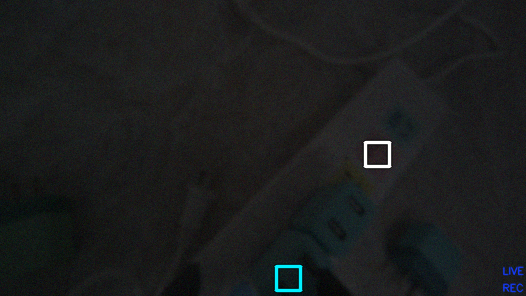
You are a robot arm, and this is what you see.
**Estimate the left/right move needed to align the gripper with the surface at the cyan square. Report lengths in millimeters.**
14 mm right

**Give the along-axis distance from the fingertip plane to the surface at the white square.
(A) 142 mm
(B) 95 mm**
B

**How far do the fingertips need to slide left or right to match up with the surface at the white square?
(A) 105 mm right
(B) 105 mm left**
A

